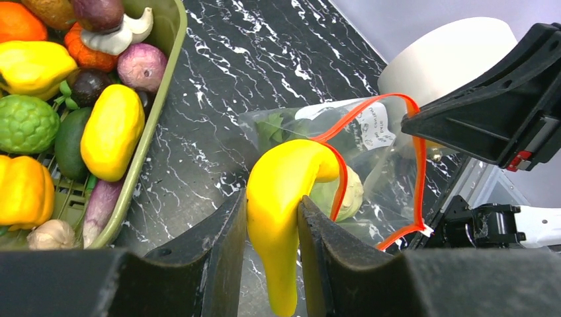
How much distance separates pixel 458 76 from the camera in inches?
18.07

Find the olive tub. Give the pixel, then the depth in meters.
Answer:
(167,76), 0.330 meters

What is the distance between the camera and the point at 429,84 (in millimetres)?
490

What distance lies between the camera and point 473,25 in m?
0.466

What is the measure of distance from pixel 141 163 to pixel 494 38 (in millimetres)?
565

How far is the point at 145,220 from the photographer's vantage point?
426mm

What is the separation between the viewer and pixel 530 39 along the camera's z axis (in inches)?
8.40

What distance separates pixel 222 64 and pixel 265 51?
10.6 centimetres

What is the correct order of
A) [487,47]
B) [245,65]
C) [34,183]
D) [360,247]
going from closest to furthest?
[360,247], [34,183], [487,47], [245,65]

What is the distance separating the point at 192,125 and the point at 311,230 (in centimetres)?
44.4

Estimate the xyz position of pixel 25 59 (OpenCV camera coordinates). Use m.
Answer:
(-0.317, -0.129, 0.358)

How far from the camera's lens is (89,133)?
332 millimetres

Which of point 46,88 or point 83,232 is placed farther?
point 46,88

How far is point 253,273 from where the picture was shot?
45.5 cm

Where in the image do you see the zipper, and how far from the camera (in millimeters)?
(417, 159), 290 millimeters

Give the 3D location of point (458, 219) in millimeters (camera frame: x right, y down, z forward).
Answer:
(378, 120, 583)

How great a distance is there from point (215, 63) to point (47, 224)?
38.1cm

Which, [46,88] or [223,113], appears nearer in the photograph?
[46,88]

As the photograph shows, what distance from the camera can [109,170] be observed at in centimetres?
33.9

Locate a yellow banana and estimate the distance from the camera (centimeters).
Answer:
(284, 199), 14.4 centimeters
